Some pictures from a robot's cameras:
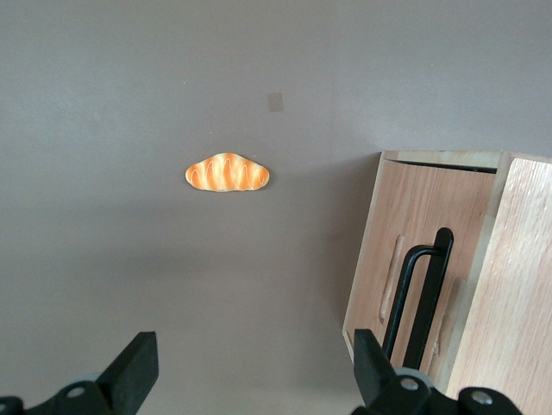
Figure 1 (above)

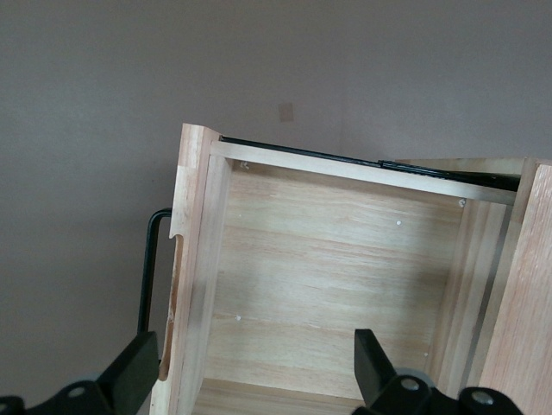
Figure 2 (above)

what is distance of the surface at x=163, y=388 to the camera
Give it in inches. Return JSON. {"result_in": 12}
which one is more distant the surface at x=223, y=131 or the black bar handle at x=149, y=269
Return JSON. {"result": "surface at x=223, y=131"}
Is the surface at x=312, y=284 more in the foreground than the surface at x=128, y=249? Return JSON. {"result": true}
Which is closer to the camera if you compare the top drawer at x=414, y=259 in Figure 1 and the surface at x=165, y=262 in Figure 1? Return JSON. {"result": "top drawer at x=414, y=259 in Figure 1"}
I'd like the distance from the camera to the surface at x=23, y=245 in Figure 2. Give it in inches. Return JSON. {"result_in": 24}
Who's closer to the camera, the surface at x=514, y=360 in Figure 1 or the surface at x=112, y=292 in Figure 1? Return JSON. {"result": "surface at x=514, y=360 in Figure 1"}
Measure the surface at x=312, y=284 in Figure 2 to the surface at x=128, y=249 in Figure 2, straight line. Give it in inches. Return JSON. {"result_in": 15}
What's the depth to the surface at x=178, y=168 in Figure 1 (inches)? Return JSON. {"result_in": 23}
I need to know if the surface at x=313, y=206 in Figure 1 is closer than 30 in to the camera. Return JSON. {"result": true}
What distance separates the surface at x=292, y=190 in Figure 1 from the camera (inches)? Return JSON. {"result_in": 23}
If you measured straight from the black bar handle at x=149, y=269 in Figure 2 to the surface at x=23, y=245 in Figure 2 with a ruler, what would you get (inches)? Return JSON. {"result_in": 17}
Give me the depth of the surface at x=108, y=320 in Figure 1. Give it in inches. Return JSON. {"result_in": 25}
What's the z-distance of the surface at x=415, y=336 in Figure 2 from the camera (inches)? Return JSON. {"result_in": 16}
